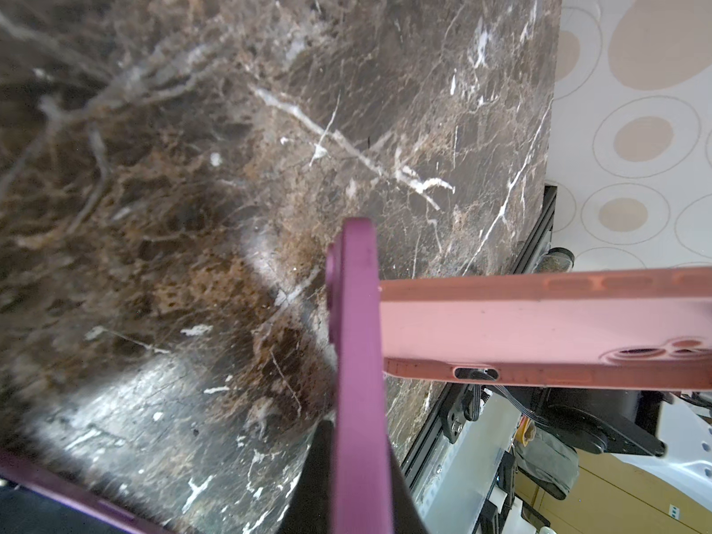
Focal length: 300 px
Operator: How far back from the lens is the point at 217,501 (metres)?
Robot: It's about 0.130 metres away.
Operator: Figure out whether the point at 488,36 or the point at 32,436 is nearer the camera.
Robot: That would be the point at 32,436.
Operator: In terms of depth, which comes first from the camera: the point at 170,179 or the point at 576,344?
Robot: It looks like the point at 170,179 is nearer.
